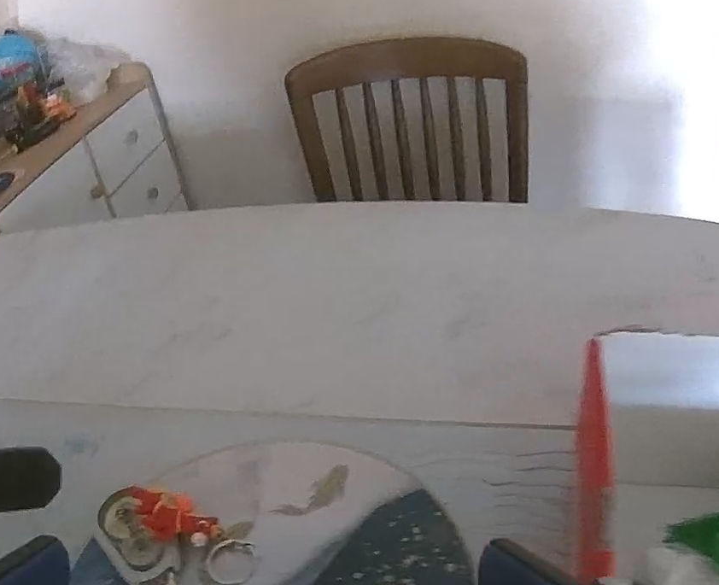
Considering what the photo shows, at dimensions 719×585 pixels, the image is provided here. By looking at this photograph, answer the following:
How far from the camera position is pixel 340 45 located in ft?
3.987

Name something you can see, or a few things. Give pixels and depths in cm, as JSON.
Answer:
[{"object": "cluttered sideboard", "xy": [87, 155], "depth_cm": 105.1}, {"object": "red box wall", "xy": [595, 463], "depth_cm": 25.0}]

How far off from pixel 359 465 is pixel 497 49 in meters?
0.915

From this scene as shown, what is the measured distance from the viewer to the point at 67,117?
43.90 inches

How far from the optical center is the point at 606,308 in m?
0.479

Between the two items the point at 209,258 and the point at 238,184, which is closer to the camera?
the point at 209,258

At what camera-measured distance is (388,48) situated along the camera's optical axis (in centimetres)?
112.4

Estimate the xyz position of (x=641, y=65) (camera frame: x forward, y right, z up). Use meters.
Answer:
(1.127, 0.566, 0.466)

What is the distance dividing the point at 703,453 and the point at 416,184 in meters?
1.027

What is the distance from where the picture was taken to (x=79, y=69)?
1.170 metres

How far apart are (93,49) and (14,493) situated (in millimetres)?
1321

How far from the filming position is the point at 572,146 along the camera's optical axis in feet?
4.123

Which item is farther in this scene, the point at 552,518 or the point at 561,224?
the point at 561,224

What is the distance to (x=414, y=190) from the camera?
51.22 inches

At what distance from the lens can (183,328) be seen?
53.2 centimetres

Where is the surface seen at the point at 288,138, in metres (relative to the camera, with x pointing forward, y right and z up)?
(1.350, -0.147, 0.335)

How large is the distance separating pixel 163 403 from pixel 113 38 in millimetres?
1088

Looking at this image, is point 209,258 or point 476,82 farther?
point 476,82
